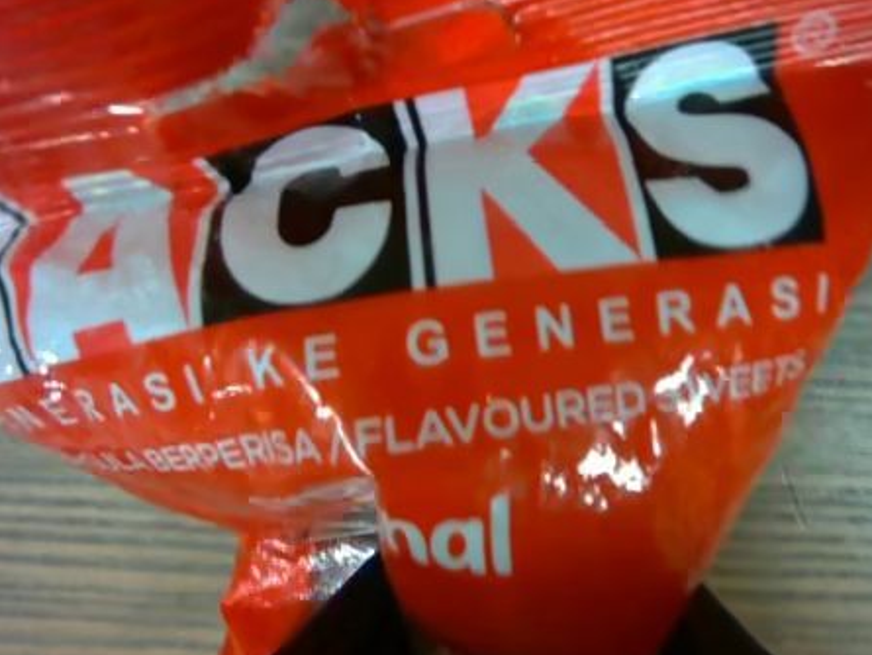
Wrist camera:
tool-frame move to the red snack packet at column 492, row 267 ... left 0.3 centimeters, then up 4.8 centimeters, then back 0.8 centimeters
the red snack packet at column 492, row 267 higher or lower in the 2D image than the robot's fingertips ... higher
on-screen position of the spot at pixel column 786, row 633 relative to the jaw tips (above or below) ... below
